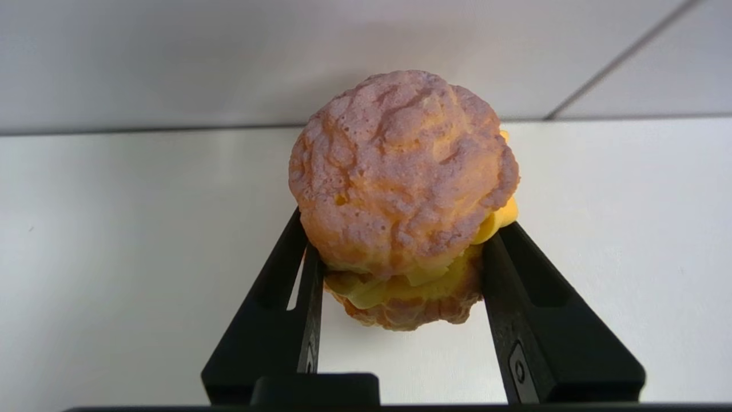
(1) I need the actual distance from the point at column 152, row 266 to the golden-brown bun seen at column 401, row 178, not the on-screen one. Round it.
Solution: Approx. 15 centimeters
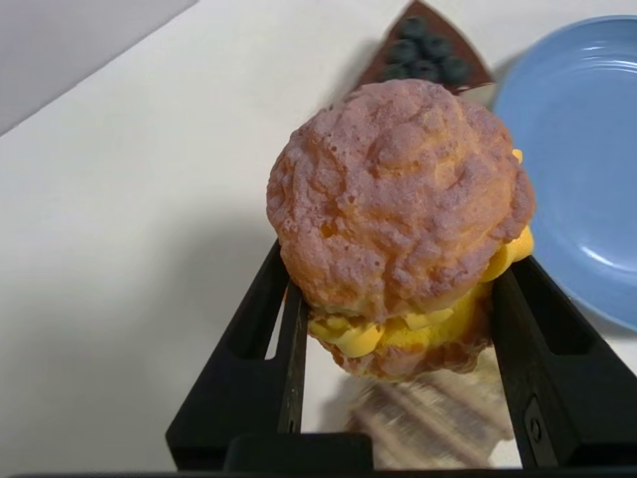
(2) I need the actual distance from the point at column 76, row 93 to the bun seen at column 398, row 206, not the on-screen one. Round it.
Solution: Approx. 27 centimeters
